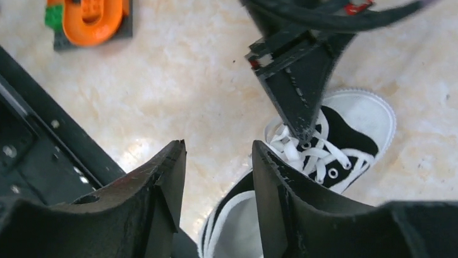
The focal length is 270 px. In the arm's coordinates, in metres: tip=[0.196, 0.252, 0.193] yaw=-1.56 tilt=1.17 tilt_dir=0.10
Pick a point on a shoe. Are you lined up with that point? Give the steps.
Shoe: at (347, 145)
Going straight down, the gripper lands at: (252, 169)
Error right in the image ≈ 0.098 m
Error up in the image ≈ 0.017 m
Image right, in the arm's axes = (cos(yaw), sin(yaw)) = (cos(-1.56), sin(-1.56)) = (0.011, -1.000)
Image up, in the arm's axes = (-sin(yaw), cos(yaw)) = (1.000, 0.011)
Move = error right × image right + error up × image up = 0.098 × (0.011, -1.000) + 0.017 × (1.000, 0.011) = (0.018, -0.098) m
New position = tip + move = (0.196, 0.252) + (0.018, -0.098) = (0.214, 0.154) m
Distance to move = √(0.018² + (-0.098)²) = 0.100 m
Lined up (within 0.02 m)? 0.100 ≥ 0.02, so no
